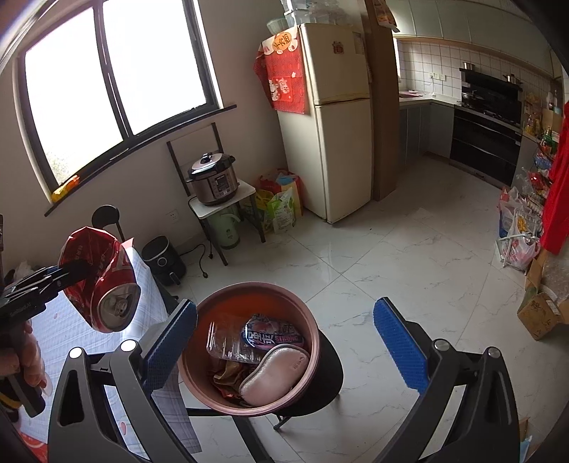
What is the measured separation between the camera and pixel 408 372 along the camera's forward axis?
0.068 meters

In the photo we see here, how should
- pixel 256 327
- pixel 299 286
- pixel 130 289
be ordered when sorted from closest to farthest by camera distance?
pixel 130 289 < pixel 256 327 < pixel 299 286

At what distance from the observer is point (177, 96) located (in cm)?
120.4

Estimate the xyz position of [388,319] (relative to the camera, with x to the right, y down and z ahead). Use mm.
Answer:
(52, 41, 94)

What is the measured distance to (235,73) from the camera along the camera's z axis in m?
1.203

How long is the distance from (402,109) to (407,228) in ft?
3.587

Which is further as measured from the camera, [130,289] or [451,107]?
[451,107]

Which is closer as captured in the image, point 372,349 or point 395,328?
point 395,328

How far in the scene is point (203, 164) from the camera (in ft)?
3.720

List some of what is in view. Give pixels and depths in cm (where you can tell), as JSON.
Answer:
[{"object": "bench", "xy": [71, 328]}, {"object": "bin", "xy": [249, 342], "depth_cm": 38.0}, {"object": "dark stool", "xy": [329, 370], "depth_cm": 48.0}, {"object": "can", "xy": [101, 276], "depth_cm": 13.1}]

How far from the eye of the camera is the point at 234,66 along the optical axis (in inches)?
45.86

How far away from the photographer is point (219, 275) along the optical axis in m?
1.422

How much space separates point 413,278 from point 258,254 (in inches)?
40.39

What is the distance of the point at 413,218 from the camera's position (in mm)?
1488

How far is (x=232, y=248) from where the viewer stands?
1.598 meters

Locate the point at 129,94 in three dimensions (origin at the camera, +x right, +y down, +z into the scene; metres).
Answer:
(-1.045, -0.965, 0.964)

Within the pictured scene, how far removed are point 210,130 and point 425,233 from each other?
169.7 centimetres

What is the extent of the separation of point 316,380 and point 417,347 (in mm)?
514
